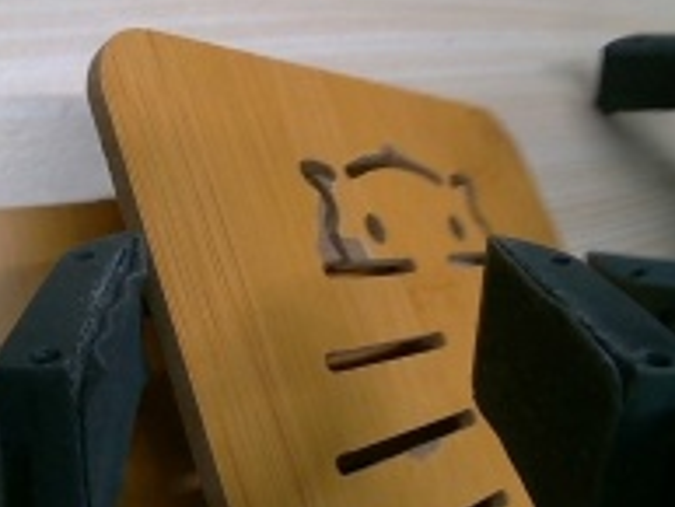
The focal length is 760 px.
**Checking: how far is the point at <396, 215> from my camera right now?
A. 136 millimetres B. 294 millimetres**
A

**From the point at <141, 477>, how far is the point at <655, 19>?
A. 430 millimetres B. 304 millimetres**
B

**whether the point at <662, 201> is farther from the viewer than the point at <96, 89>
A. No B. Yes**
B

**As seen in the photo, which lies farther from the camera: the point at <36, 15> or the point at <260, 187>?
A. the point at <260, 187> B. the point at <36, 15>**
B

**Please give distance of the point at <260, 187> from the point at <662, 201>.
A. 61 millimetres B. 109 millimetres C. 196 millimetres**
C

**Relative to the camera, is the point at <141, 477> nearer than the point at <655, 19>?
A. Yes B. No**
A

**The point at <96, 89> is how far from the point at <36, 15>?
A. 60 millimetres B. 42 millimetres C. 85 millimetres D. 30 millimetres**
A

